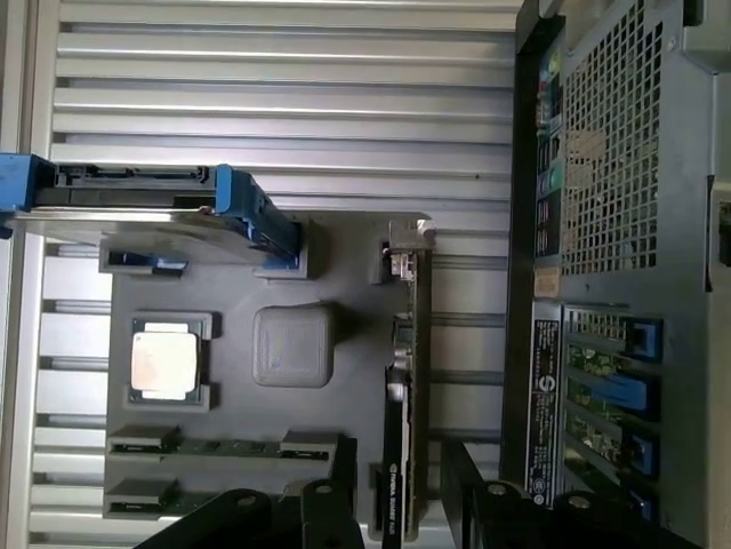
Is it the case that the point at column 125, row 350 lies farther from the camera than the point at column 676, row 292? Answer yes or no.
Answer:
yes
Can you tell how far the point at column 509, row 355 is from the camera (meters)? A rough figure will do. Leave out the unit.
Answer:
0.29
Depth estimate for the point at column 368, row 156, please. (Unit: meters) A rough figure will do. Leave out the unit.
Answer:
0.32
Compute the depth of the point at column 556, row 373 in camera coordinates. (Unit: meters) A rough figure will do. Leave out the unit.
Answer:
0.29
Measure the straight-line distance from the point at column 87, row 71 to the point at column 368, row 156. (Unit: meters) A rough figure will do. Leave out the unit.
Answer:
0.21
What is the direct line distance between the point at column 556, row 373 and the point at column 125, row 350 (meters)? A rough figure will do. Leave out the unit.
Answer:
0.29
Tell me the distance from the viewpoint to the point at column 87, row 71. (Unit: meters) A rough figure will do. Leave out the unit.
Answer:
0.32
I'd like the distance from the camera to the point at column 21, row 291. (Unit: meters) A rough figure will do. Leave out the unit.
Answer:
0.32
